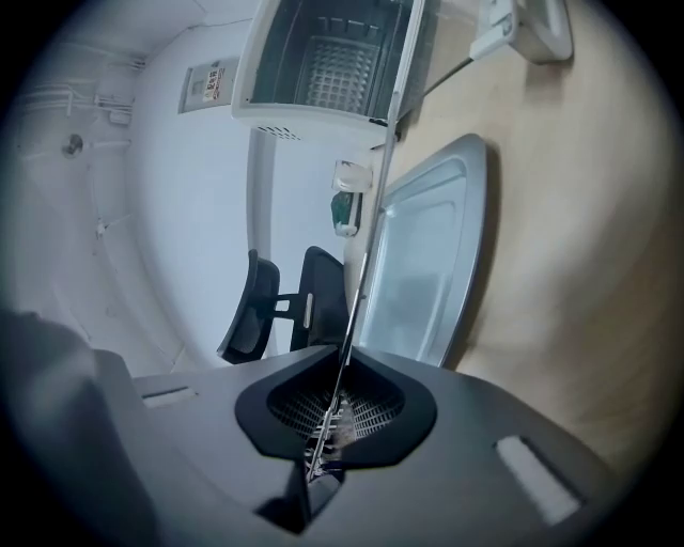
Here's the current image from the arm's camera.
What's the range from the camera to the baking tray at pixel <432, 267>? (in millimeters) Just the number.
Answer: 140
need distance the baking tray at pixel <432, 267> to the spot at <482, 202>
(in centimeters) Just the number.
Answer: 7.8
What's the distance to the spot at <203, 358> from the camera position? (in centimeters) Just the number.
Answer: 223.0
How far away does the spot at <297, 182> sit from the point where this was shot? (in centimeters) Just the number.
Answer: 116.4
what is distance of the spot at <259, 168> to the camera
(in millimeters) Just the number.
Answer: 1081
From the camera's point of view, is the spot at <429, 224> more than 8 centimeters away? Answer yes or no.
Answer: yes
